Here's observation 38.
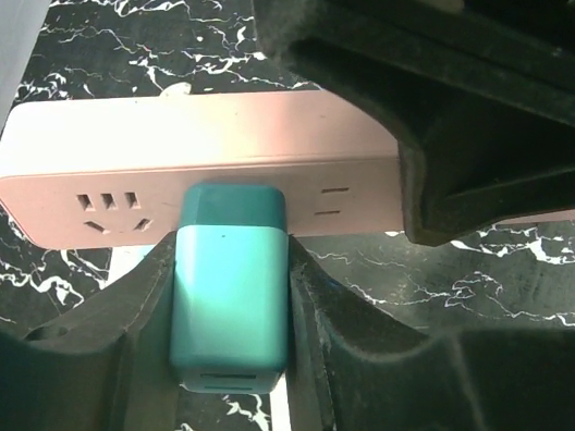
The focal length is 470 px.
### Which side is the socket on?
left

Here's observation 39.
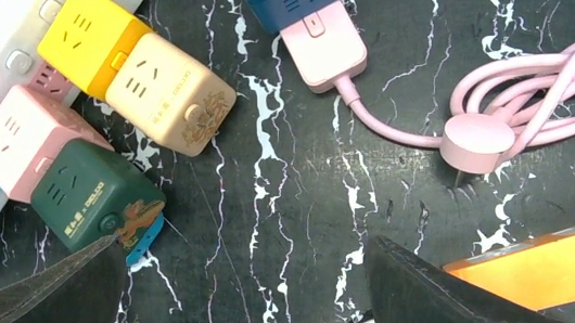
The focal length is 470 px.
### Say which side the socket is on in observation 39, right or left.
left

